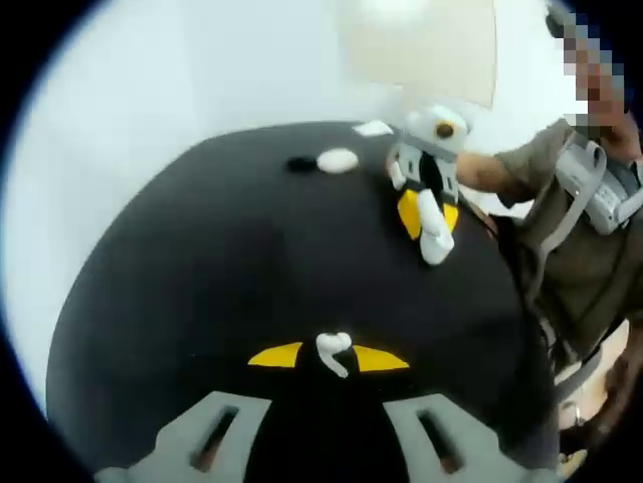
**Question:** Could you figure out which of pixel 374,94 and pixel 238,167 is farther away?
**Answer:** pixel 374,94

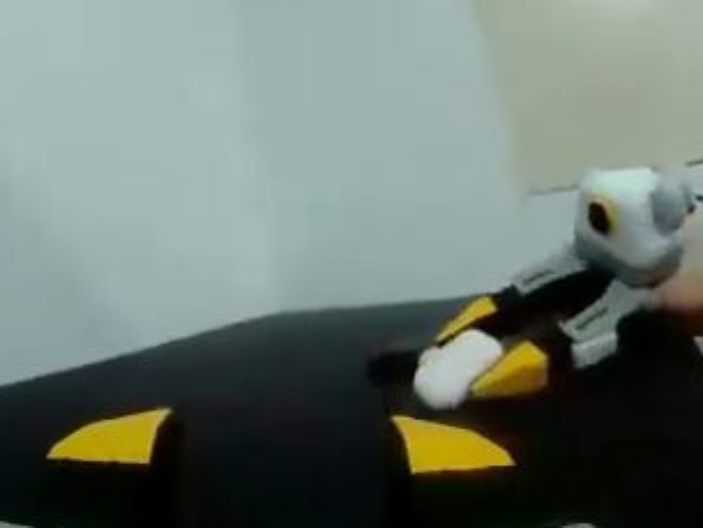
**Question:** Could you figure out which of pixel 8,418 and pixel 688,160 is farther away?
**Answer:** pixel 688,160

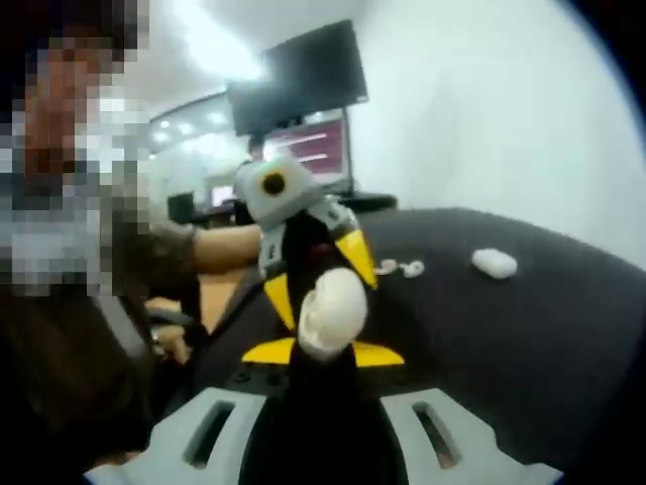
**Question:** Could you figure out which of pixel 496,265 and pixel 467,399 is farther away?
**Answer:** pixel 496,265

